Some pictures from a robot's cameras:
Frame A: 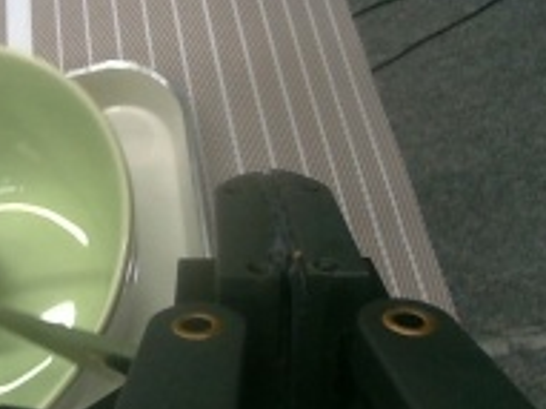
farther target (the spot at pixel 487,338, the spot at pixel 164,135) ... The spot at pixel 487,338
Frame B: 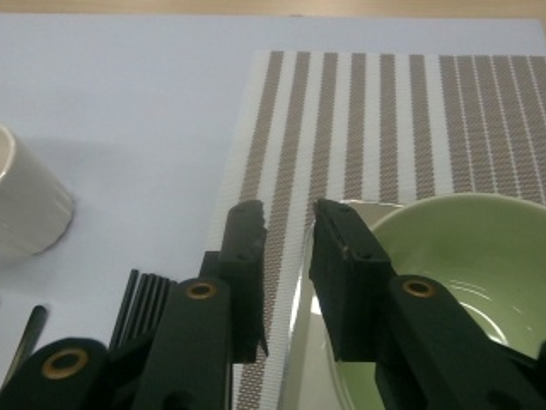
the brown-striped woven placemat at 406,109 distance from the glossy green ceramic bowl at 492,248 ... 134mm
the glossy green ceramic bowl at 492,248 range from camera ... 174mm
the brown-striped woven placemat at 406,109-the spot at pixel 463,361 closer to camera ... The spot at pixel 463,361
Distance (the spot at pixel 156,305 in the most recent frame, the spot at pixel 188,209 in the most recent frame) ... 66mm
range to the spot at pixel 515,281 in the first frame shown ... 895mm
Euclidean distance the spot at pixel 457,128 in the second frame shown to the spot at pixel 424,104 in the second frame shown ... 30mm
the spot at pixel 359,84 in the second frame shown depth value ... 291mm
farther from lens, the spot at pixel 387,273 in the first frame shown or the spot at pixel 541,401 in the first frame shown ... The spot at pixel 541,401 in the first frame shown
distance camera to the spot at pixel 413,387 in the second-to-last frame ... 62mm
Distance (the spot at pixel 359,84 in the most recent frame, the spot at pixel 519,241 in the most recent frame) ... 171mm
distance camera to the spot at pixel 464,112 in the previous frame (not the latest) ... 1005mm
